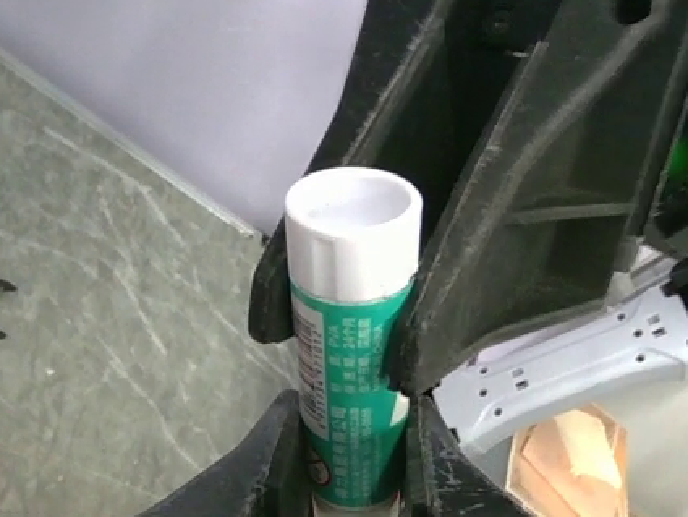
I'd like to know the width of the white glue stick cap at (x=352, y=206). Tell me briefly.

The breadth of the white glue stick cap at (x=352, y=206) is about 0.7 inches.

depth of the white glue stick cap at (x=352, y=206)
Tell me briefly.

The camera sees the white glue stick cap at (x=352, y=206) at a depth of 3.8 inches.

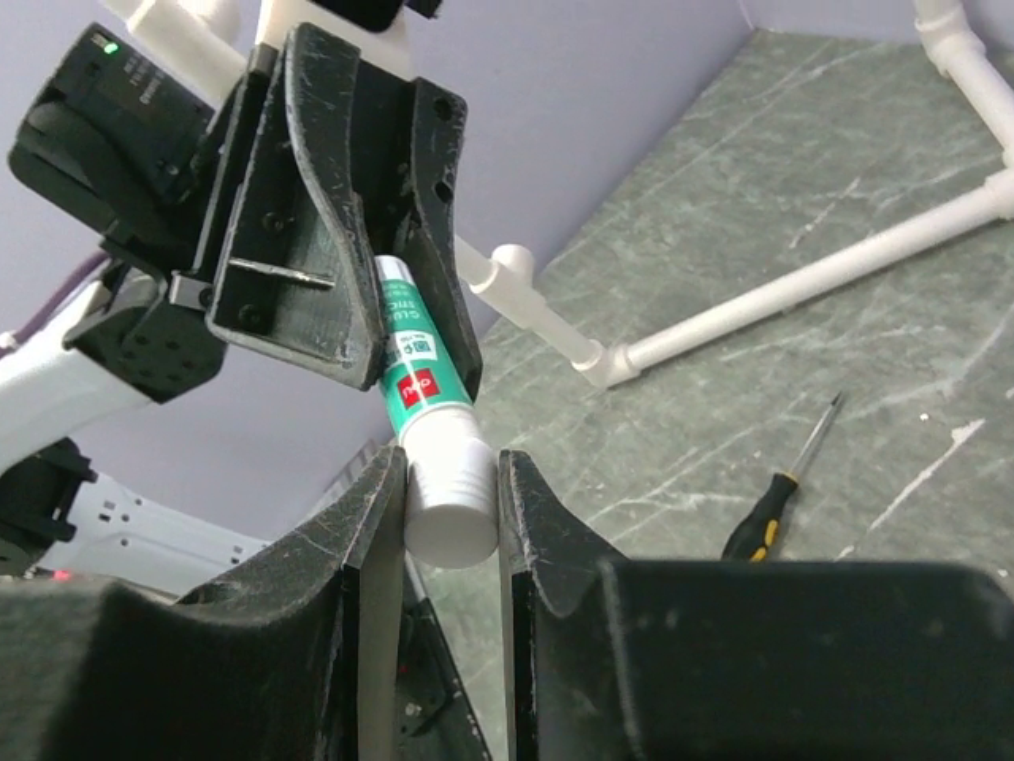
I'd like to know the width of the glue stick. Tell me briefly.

The breadth of the glue stick is about 0.8 inches.

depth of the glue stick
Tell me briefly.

The camera sees the glue stick at a depth of 5.6 inches.

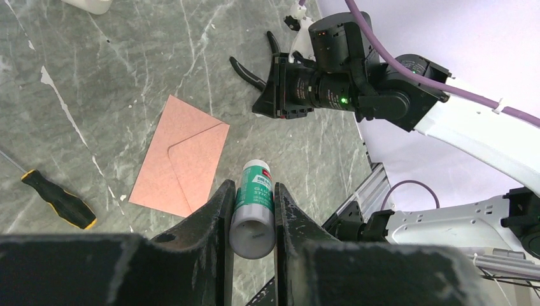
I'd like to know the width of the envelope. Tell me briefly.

The breadth of the envelope is about 4.2 inches.

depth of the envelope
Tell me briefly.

The camera sees the envelope at a depth of 15.7 inches.

